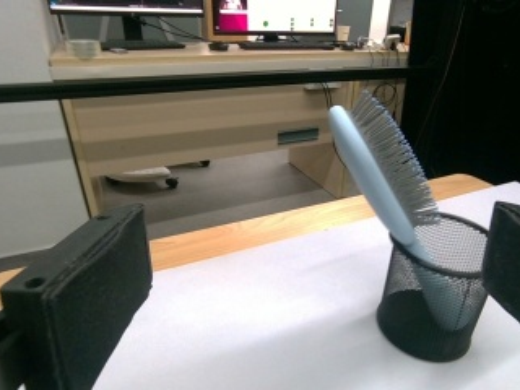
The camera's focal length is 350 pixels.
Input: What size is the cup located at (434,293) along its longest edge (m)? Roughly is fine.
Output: 0.12 m
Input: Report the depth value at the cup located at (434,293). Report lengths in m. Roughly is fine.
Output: 0.26 m
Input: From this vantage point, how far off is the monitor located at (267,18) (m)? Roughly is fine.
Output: 1.63 m
